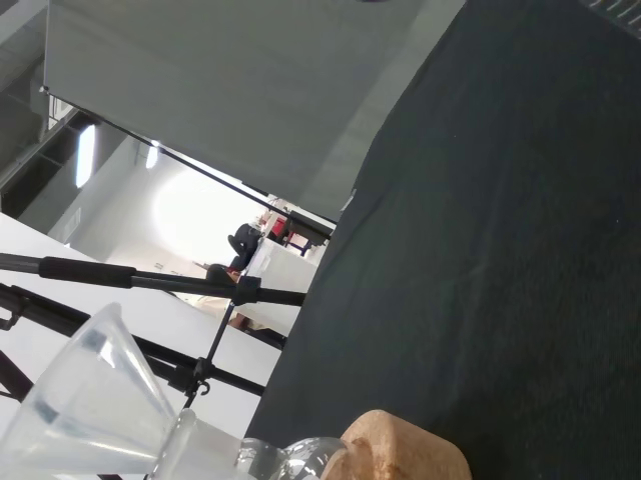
closest to lens, point (x=119, y=376) or point (x=7, y=49): Point (x=119, y=376)
measured distance point (x=211, y=93) to point (x=286, y=404): 161 centimetres
depth reading for point (x=37, y=40): 502 centimetres
distance from point (x=119, y=376) to point (x=7, y=49): 526 centimetres
larger camera distance point (x=507, y=65) or point (x=211, y=93): Point (x=211, y=93)
lens-to-point (x=286, y=404) distance: 55 centimetres
